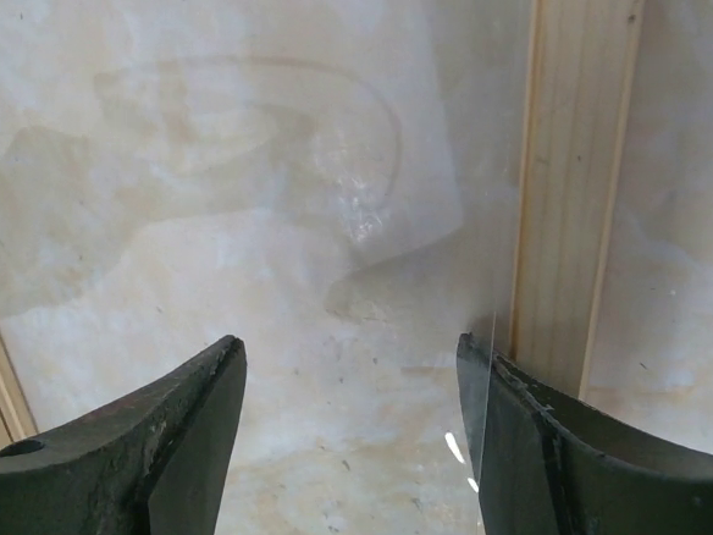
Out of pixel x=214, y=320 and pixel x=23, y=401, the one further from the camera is pixel x=23, y=401.
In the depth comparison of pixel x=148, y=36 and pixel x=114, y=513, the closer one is pixel x=114, y=513.
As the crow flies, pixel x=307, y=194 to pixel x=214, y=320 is 7.3 cm.
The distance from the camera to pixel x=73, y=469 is 6.1 cm.
